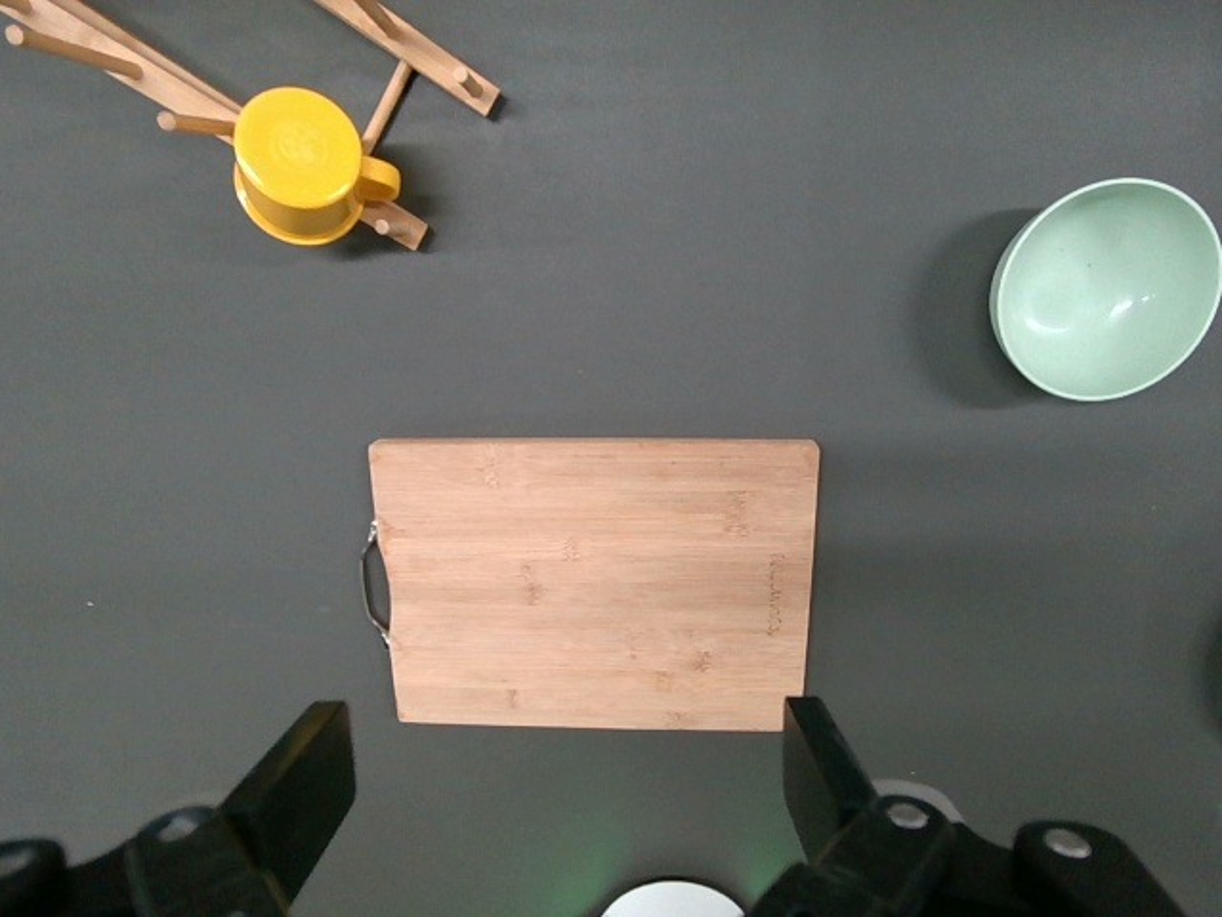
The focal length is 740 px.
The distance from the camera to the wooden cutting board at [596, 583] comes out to 57.1 cm.
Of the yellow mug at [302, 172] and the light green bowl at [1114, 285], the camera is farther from the light green bowl.
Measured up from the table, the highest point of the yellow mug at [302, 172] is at 11.9 cm.
